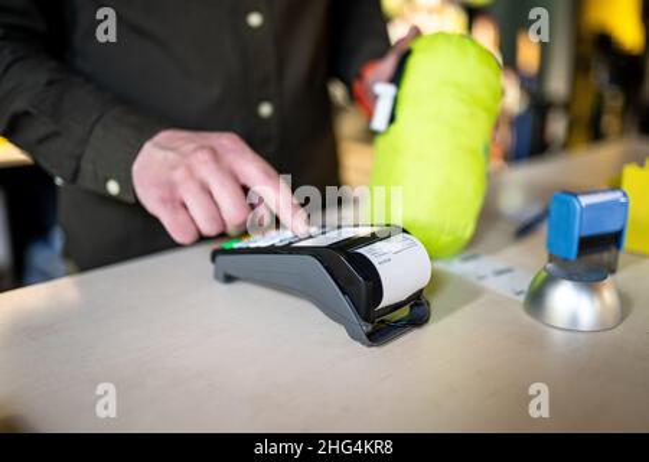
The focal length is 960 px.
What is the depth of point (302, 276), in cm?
77.1
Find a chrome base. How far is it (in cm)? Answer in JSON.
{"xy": [574, 298], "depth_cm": 76.2}
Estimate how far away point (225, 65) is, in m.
1.043
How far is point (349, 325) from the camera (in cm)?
73.9
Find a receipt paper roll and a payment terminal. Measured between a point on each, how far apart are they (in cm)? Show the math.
Receipt paper roll: at (398, 266), depth ≈ 74.4 cm
Payment terminal: at (339, 275), depth ≈ 73.9 cm
Gap across the image ≈ 4.6 cm
Depth gap = 74.4 − 73.9 = 0.5 cm
Distance = √(gap across the image² + depth gap²) = √(4.6² + 0.5²) = 4.6 cm
